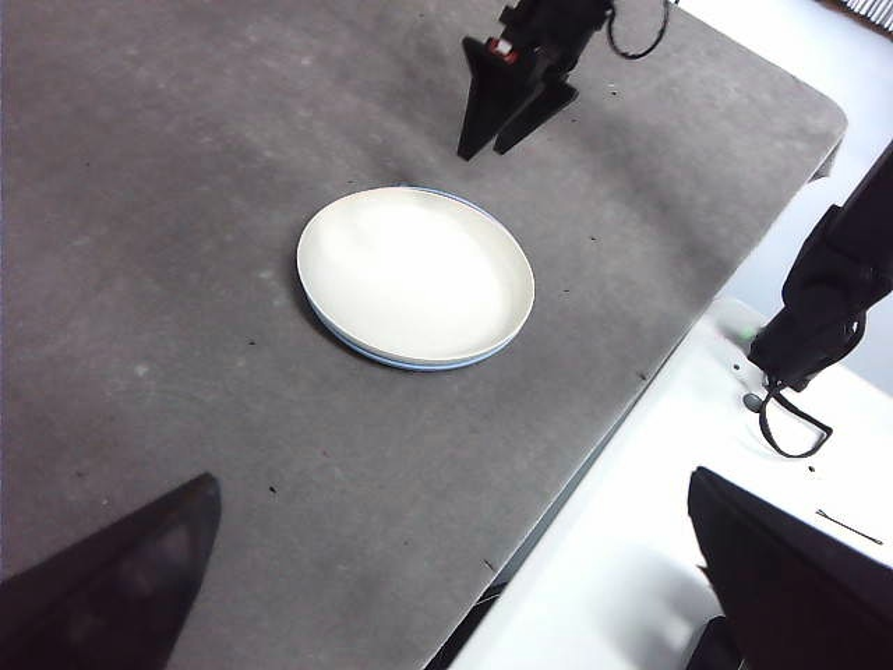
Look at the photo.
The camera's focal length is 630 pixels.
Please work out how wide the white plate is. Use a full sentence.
The white plate has a width of 0.202 m.
